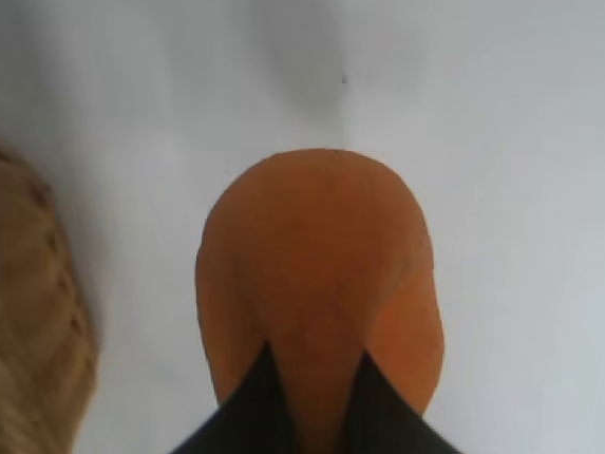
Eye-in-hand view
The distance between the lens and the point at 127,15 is 24.6 cm.
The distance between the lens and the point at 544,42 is 22.1 cm.
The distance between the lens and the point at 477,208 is 24.5 cm.
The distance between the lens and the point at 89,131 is 26.7 cm.
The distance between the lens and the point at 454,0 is 22.2 cm.
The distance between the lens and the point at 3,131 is 27.5 cm.
